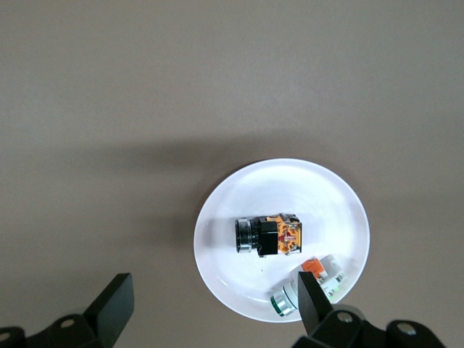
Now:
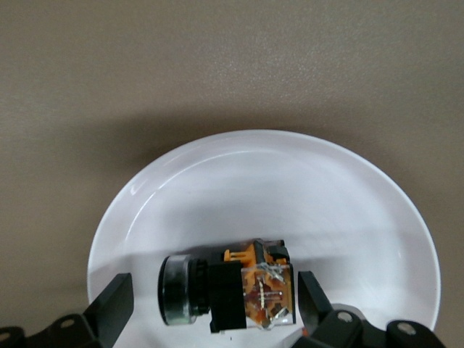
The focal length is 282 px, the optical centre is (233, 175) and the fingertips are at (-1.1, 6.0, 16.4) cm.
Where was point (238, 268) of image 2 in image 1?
[275, 224]
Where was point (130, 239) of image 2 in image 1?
[217, 210]
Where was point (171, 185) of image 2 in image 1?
[239, 184]
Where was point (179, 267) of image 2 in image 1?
[246, 224]
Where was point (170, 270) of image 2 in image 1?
[242, 225]
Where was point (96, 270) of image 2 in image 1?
[199, 224]
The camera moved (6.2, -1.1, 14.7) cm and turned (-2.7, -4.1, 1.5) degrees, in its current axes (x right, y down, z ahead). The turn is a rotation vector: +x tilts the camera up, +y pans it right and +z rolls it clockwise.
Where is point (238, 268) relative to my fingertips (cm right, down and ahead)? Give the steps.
Same point in image 1: (275, 224)
Lens distortion: small
Without the rotation = (275, 224) rotated by (2.7, 4.1, -1.5) degrees = (297, 210)
Shift in x = 297 - 238 = 59 px
Pixels from centre = 297 - 233 = 64 px
Depth = (focal length * move right - pixels from centre * move ahead) / shift = (282 * 6.2 - 64 * 14.7) / 59 = (1748.4 - 940.8) / 59 = 807.6 / 59 = 13.7 cm
Right of the camera = (x - centre x) * depth / focal length = (238 - 233) * 13.7 / 282 = 0.2 cm
Down from the camera = (y - centre y) * depth / focal length = (268 - 175) * 13.7 / 282 = 4.5 cm
Offset = (right, down, depth) - fingertips = (0.2, 4.5, 13.7) - (-1.1, 6.0, 16.4) = (1.3, -1.5, -2.7) cm
Between the fingers? maybe
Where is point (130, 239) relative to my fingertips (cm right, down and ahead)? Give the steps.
Same point in image 1: (217, 210)
Lens distortion: small
Without the rotation = (217, 210) rotated by (2.7, 4.1, -1.5) degrees = (238, 197)
Shift in x = 238 - 130 = 108 px
Pixels from centre = 238 - 233 = 5 px
Depth = (focal length * move right - pixels from centre * move ahead) / shift = (282 * 6.2 - 5 * 14.7) / 108 = (1748.4 - 73.5) / 108 = 1674.9 / 108 = 15.5 cm
Right of the camera = (x - centre x) * depth / focal length = (130 - 233) * 15.5 / 282 = -5.7 cm
Down from the camera = (y - centre y) * depth / focal length = (239 - 175) * 15.5 / 282 = 3.5 cm
Offset = (right, down, depth) - fingertips = (-5.7, 3.5, 15.5) - (-1.1, 6.0, 16.4) = (-4.6, -2.5, -0.9) cm
Between the fingers? no
